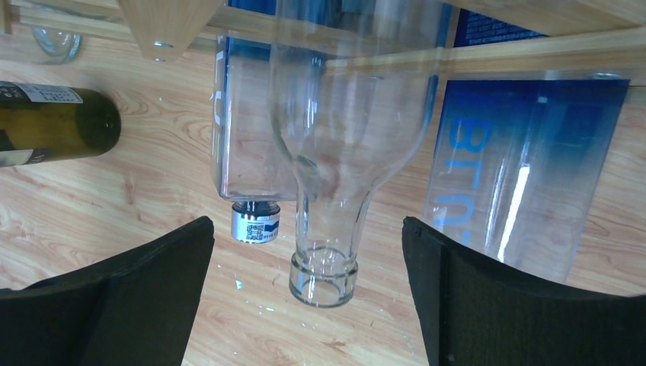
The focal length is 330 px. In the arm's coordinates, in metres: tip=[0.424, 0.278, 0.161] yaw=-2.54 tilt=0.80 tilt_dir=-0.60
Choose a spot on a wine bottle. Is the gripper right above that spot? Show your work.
Wine bottle: pixel (59, 120)
Spot straight below the gripper: (306, 224)
Error right in the image ~ -0.276 m
Error up in the image ~ 0.055 m
Image right, in the arm's axes = (cos(yaw), sin(yaw)) = (cos(-2.54), sin(-2.54)) = (-0.824, -0.566)
Image up, in the arm's axes = (-sin(yaw), cos(yaw)) = (0.566, -0.824)
Move = error right * image right + error up * image up = -0.276 * (-0.824, -0.566) + 0.055 * (0.566, -0.824) = (0.259, 0.111) m
New position = tip + move = (0.424, 0.278) + (0.259, 0.111) = (0.683, 0.389) m
Length of the move = sqrt(0.259**2 + 0.111**2) = 0.282 m
Lined up (within 0.02 m)? 0.282 >= 0.02, so no
